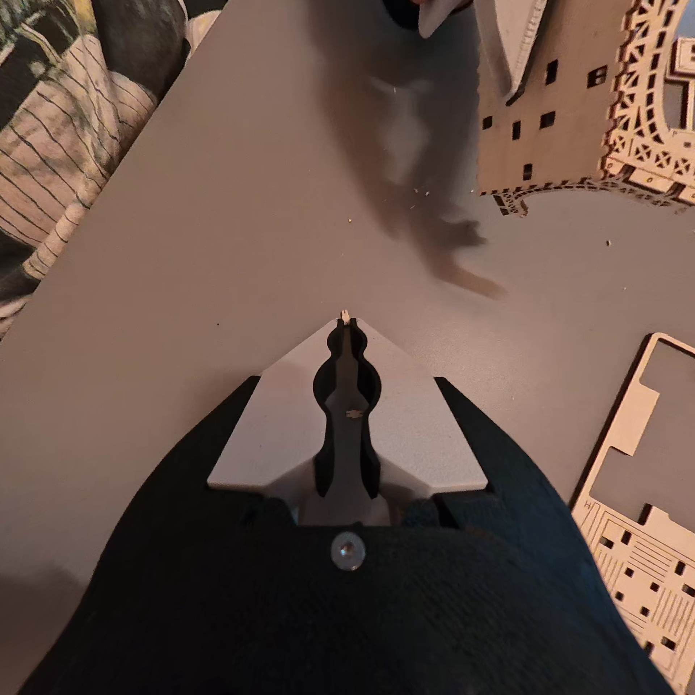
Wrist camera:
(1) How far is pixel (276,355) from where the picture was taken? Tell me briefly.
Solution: From where the picture was taken, pixel (276,355) is about 15.6cm away.
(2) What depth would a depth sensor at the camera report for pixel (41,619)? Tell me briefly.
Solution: From the lens, pixel (41,619) is about 14.2cm away.
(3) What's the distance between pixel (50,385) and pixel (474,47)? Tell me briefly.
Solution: The actual distance between pixel (50,385) and pixel (474,47) is close to 31.6cm.
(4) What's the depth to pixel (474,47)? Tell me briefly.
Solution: The distance between the lens and pixel (474,47) is 17.7cm.
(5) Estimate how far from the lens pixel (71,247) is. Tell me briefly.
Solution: Seen from the camera, pixel (71,247) lies at a depth of 17.3cm.
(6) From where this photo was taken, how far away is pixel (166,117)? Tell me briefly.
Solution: Measured from the camera, pixel (166,117) is 18.4cm away.
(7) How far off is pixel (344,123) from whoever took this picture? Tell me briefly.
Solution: The camera sees pixel (344,123) at a depth of 17.6cm.
